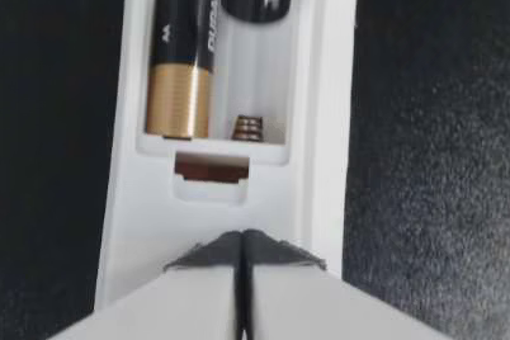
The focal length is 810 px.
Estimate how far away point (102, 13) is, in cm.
22.6
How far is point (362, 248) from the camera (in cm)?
23.1
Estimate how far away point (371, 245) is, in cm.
23.1
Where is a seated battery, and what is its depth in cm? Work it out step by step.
Position in the image: (180, 41)
Edge pixels: (154, 23), (214, 28)
Size in pixels = sqrt((214 - 154)^2 + (28 - 23)^2) = 60 px
Real size ≈ 1.4 cm
Distance = focal length * real size / size in pixels = 810 * 1.4 / 60 = 18.9 cm
